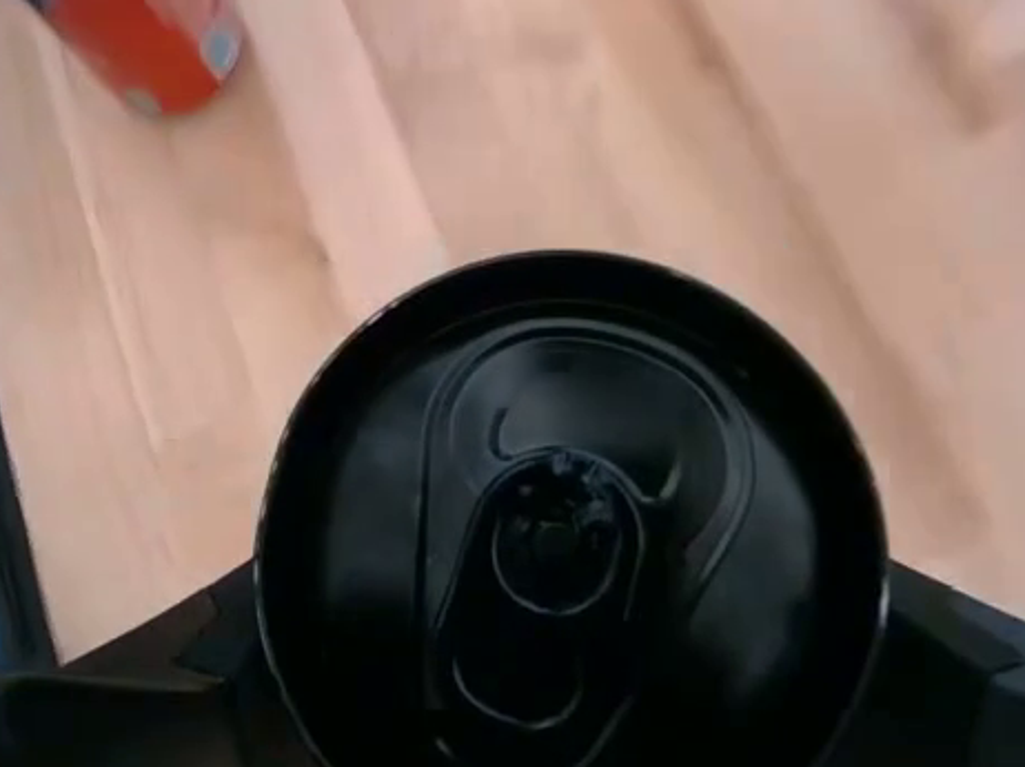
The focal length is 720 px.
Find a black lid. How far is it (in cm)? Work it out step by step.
Pixel: (571, 533)
Opposite edges: (262, 524), (879, 524)
Span in pixels = 879 - 262 = 617 px
Actual span ~ 6.0 cm
Distance from the camera = focal length * actual span / span in pixels = 720 * 6.0 / 617 = 7.0 cm
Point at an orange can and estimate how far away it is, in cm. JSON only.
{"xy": [160, 45], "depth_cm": 27.5}
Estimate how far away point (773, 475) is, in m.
0.072
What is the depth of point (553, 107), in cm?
29.9
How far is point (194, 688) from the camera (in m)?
0.055
